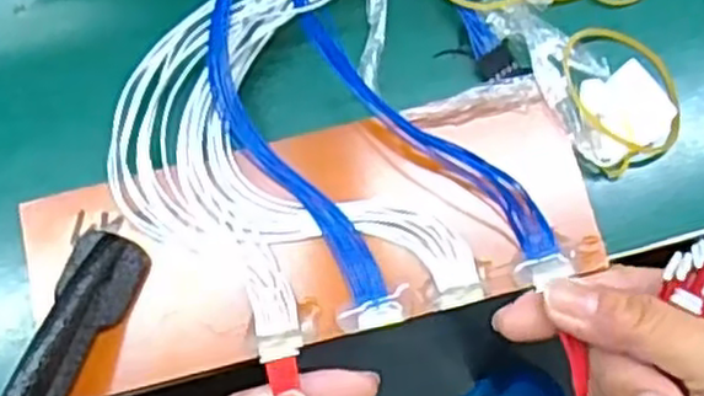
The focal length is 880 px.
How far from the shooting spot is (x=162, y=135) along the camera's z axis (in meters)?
0.322

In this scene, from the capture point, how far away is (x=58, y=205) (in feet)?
1.056

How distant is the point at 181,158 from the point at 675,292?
0.587 ft

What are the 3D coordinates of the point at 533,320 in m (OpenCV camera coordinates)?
(0.061, 0.041, 0.294)

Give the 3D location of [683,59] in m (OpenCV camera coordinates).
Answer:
(0.125, -0.052, 0.319)

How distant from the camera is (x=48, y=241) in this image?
319mm

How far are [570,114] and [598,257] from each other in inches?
2.02

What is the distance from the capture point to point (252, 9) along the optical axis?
0.320 m

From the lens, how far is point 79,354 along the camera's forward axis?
30.7cm

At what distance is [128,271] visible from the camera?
31.0cm

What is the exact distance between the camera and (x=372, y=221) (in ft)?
1.013

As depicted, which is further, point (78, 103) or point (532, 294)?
point (78, 103)

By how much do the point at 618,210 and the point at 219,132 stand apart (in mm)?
147

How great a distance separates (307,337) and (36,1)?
0.171 m

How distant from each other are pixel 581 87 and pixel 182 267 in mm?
154

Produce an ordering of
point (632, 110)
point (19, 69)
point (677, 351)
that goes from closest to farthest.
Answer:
point (677, 351) < point (632, 110) < point (19, 69)

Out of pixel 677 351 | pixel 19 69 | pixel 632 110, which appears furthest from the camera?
pixel 19 69

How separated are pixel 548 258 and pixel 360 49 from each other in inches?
4.10

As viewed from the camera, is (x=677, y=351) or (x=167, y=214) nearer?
(x=677, y=351)

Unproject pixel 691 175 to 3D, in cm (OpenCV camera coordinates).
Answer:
(12.6, -0.8, 31.7)

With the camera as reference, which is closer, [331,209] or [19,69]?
[331,209]

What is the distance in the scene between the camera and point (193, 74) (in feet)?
1.063

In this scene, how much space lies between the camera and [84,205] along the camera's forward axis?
12.65 inches
